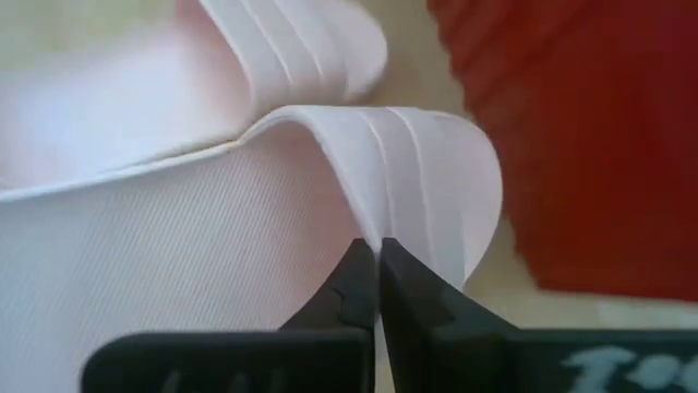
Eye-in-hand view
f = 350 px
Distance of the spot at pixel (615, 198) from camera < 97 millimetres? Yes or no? no
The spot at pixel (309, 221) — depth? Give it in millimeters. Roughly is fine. 148 millimetres
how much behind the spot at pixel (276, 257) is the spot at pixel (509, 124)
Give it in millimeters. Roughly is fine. 113 millimetres
